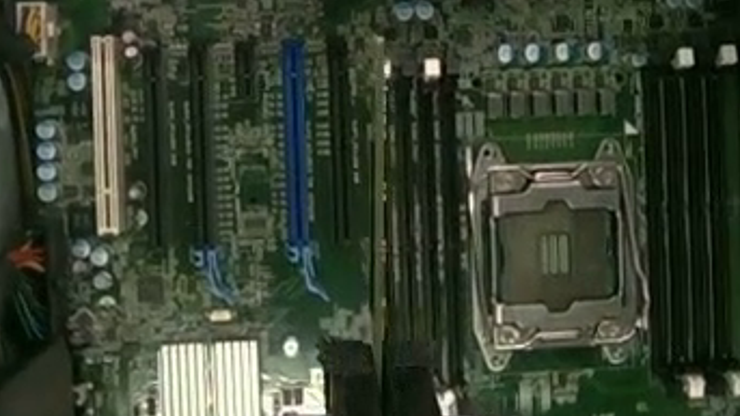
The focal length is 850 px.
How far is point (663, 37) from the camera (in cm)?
39.5
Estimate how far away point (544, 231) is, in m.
0.390
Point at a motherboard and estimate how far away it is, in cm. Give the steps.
Location: (445, 130)
Edge pixels: (45, 207), (739, 179)
Apparent size = sqrt((739 - 45)^2 + (207 - 179)^2) = 695 px
Actual size ≈ 32.0 cm
Distance = focal length * actual size / apparent size = 850 * 32.0 / 695 = 39.1 cm
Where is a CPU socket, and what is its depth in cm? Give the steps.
Location: (555, 240)
Edge pixels: (552, 165), (561, 346)
Apparent size = sqrt((561 - 552)^2 + (346 - 165)^2) = 181 px
Actual size ≈ 8.3 cm
Distance = focal length * actual size / apparent size = 850 * 8.3 / 181 = 39.0 cm
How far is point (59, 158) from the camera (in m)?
0.378
